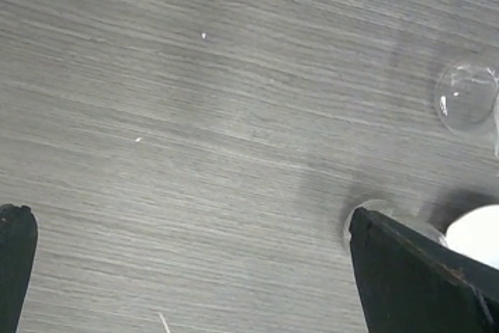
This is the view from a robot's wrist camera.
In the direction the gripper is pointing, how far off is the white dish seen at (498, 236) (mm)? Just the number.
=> 101
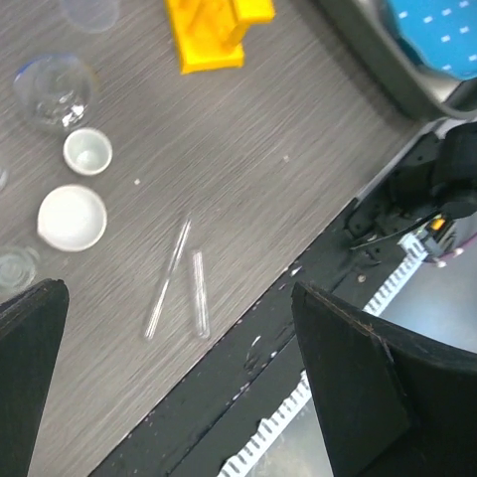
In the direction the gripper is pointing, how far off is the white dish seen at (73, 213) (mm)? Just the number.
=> 190
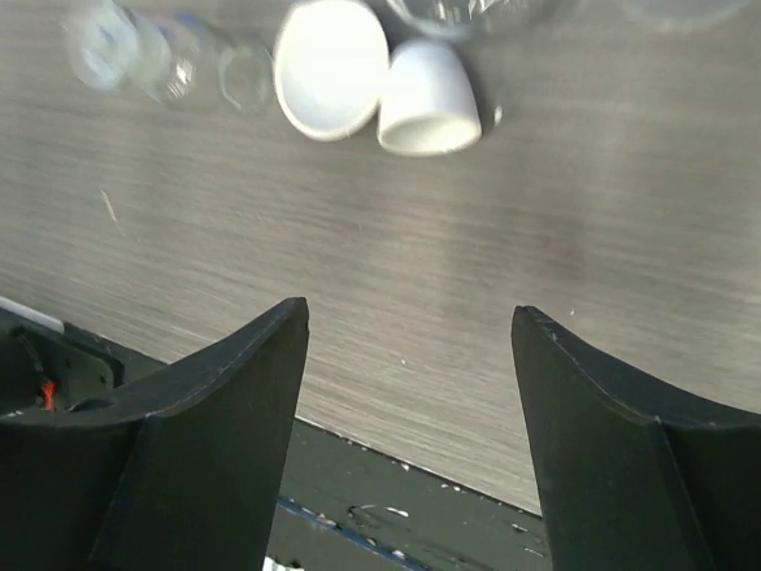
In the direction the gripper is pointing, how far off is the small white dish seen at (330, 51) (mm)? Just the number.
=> 153
